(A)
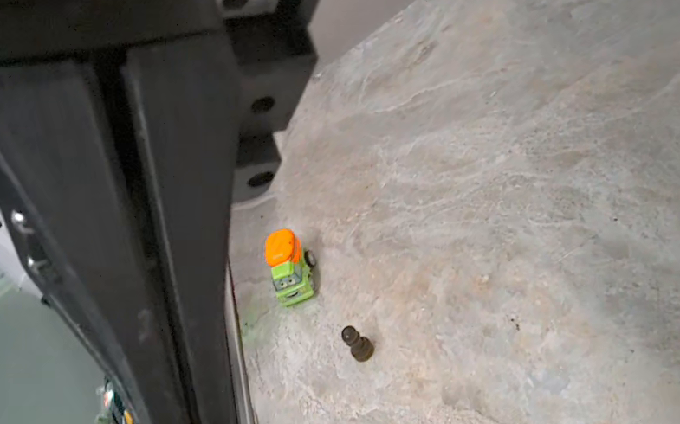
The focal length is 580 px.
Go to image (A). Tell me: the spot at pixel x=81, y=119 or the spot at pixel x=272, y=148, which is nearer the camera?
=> For the spot at pixel x=81, y=119 versus the spot at pixel x=272, y=148, closer to the camera is the spot at pixel x=81, y=119.
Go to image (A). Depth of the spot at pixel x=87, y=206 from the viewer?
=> The spot at pixel x=87, y=206 lies at roughly 0.103 m from the camera.
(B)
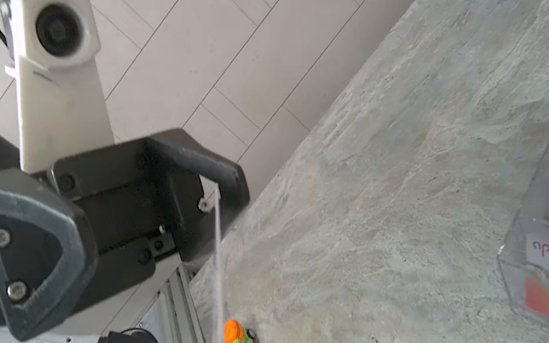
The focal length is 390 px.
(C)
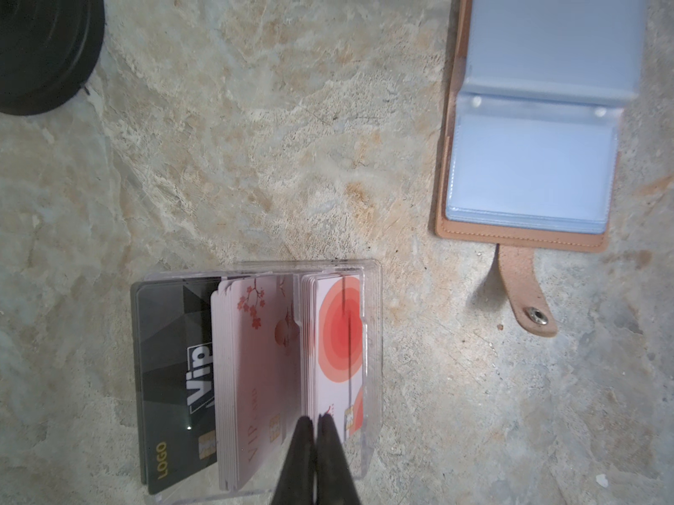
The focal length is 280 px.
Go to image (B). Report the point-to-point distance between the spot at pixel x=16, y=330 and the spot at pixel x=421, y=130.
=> As the crow flies, the spot at pixel x=16, y=330 to the spot at pixel x=421, y=130 is 0.473 m.
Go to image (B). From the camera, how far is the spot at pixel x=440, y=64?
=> The range from the camera to the spot at pixel x=440, y=64 is 0.568 m.
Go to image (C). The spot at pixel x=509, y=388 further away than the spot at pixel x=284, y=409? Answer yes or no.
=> Yes.
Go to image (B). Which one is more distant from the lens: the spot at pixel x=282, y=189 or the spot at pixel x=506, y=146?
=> Out of the spot at pixel x=282, y=189 and the spot at pixel x=506, y=146, the one further from the camera is the spot at pixel x=282, y=189.
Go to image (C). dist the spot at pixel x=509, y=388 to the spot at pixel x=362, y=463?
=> A straight line from the spot at pixel x=509, y=388 to the spot at pixel x=362, y=463 would be 0.106 m long.
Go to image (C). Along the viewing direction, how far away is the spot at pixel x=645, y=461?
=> The photo places the spot at pixel x=645, y=461 at a depth of 0.193 m.
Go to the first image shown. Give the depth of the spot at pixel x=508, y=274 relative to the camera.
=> From the lens, the spot at pixel x=508, y=274 is about 0.394 m away.
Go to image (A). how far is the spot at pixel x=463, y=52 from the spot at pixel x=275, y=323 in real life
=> A string stretched from the spot at pixel x=275, y=323 to the spot at pixel x=463, y=52 would measure 0.267 m.
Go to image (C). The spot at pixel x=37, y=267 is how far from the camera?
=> The distance between the camera and the spot at pixel x=37, y=267 comes out to 0.174 m.
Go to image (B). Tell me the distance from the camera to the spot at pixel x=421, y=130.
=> The spot at pixel x=421, y=130 sits 0.516 m from the camera.
